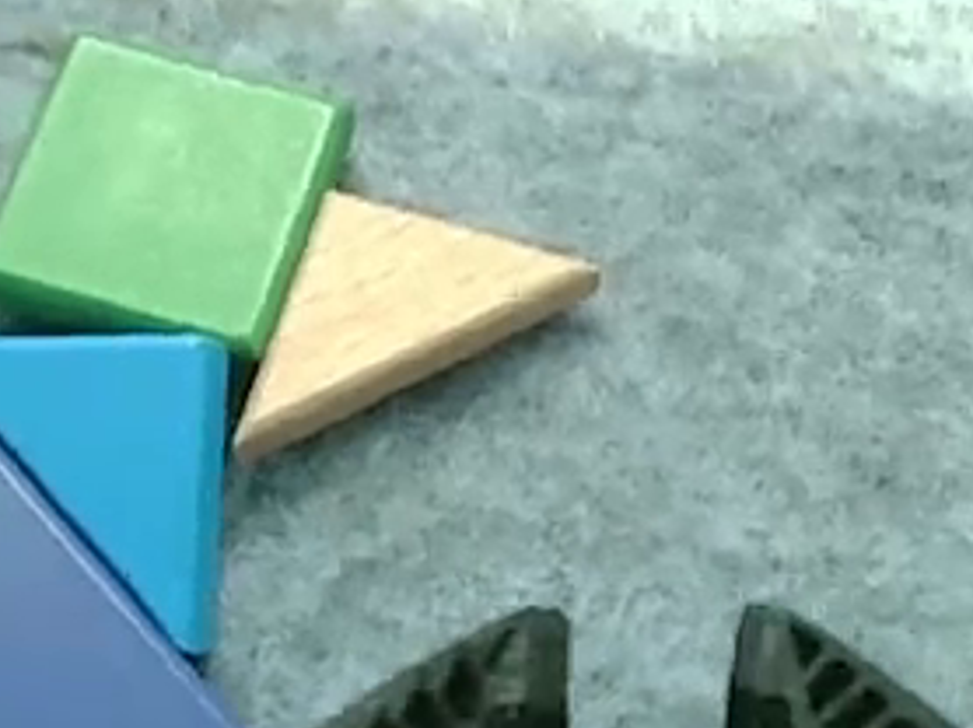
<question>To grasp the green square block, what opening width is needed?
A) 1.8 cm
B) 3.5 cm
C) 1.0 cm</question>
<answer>B</answer>
